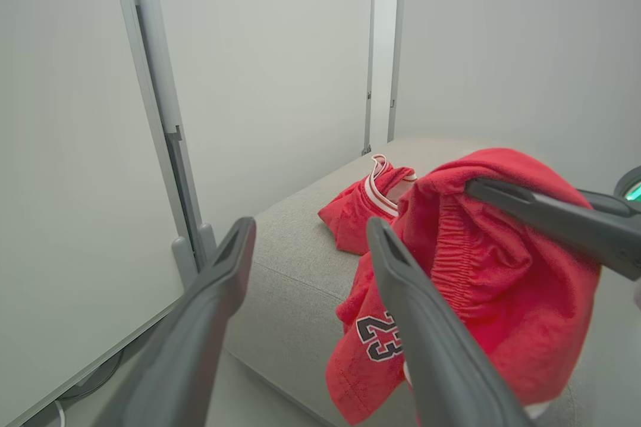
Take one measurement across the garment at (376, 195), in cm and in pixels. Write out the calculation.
Real size: about 14.3 cm
Endpoints: (334, 240), (403, 168)
Size in the image = sqrt((403 - 334)^2 + (240 - 168)^2) = 100 px
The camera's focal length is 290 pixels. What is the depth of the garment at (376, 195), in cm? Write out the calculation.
Depth = focal length * real size / size in the image = 290 * 14.3 / 100 = 41.5 cm
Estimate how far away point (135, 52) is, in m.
0.539
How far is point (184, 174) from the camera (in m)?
0.685
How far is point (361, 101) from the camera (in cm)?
137.0
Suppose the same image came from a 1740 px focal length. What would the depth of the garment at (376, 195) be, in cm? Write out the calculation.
Depth = focal length * real size / size in the image = 1740 * 14.3 / 100 = 248.8 cm
